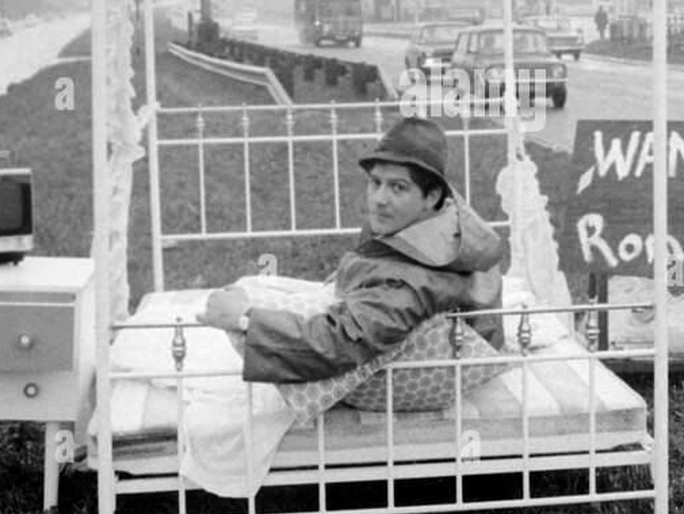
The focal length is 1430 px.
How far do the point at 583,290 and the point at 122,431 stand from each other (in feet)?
13.8

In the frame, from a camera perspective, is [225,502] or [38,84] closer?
[225,502]

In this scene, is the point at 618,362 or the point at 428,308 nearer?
the point at 428,308

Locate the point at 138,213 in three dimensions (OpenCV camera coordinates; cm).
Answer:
(-164, -36, 1183)

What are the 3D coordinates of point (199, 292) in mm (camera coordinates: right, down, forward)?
(-625, 153, 6468)

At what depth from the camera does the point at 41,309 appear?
460 cm

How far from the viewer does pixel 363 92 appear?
18.3 m

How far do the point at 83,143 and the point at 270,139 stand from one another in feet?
32.9

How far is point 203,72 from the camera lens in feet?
45.1

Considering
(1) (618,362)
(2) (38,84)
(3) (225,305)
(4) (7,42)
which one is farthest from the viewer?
(2) (38,84)

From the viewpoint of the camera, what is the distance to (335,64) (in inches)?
710

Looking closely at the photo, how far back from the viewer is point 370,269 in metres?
4.60

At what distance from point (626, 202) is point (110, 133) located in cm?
185

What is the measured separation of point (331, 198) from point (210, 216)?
1.38 m

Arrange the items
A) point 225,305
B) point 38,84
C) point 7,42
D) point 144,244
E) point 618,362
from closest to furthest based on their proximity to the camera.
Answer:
1. point 225,305
2. point 618,362
3. point 144,244
4. point 7,42
5. point 38,84

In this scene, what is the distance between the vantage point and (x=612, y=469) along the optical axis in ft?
17.0

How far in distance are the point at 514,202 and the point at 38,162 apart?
9206mm

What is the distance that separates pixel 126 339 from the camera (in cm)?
567

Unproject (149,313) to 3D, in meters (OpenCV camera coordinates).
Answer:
(-0.77, 0.22, 5.88)

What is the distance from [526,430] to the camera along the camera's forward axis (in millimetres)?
4521

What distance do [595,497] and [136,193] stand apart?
8629mm

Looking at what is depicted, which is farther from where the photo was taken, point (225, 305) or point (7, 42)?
point (7, 42)

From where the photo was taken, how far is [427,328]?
183 inches
